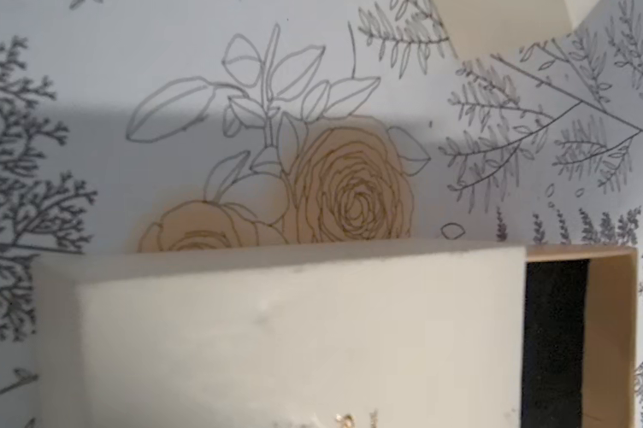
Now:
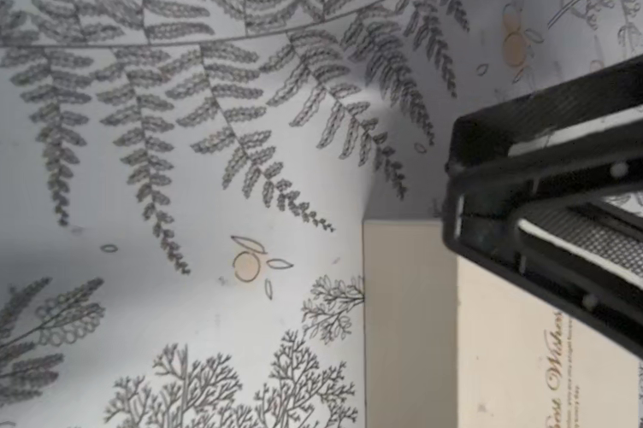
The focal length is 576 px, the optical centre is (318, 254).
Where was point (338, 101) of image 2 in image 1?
out of view
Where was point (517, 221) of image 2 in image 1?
moved
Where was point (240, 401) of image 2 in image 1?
out of view
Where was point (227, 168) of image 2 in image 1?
out of view
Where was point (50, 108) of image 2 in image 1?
out of view
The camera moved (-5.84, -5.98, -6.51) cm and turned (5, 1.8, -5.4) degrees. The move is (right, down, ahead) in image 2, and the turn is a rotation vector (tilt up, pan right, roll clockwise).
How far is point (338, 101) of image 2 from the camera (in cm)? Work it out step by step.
Match in image 1: out of view, so can't triangulate
Depth by eye ~ 15.9 cm
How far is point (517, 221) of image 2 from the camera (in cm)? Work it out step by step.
Match in image 1: it moved, so can't triangulate
Depth by eye ~ 12.2 cm
